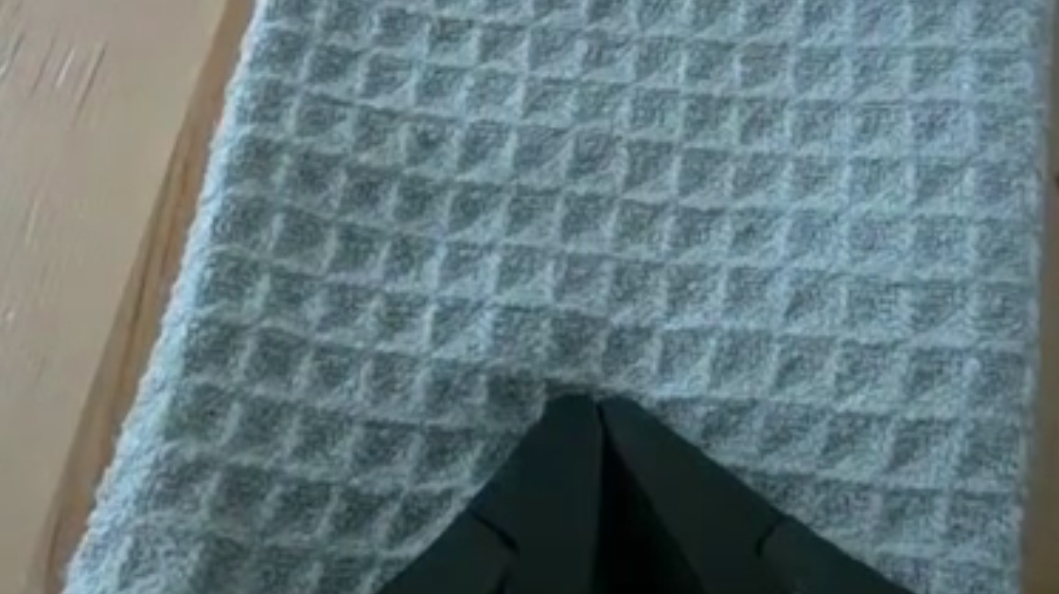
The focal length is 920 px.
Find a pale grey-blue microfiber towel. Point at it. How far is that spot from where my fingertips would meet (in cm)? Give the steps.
Where the fingertips would meet: pixel (611, 446), depth ≈ 11.0 cm
Pale grey-blue microfiber towel: pixel (628, 157), depth ≈ 11.3 cm
Forward = object depth - fingertip depth = 11.3 - 11.0 = 0.3 cm
Right of the fingertips ≈ 0.2 cm
Down from the fingertips ≈ -3.5 cm
Distance = √(forward² + right² + down²) = √(0.3² + 0.2² + (-3.5)²) = 3.5 cm
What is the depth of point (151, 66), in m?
0.132
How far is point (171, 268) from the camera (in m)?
0.123
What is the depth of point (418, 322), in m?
0.108
